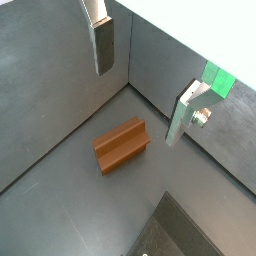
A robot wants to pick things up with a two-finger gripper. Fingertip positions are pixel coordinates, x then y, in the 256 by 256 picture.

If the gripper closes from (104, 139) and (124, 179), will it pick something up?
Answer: Yes

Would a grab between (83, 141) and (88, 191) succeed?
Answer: No

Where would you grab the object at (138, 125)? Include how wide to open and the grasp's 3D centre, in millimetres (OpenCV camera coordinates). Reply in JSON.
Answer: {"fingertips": [[116, 131], [132, 174]], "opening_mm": 77, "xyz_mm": [-1, 32, 301]}

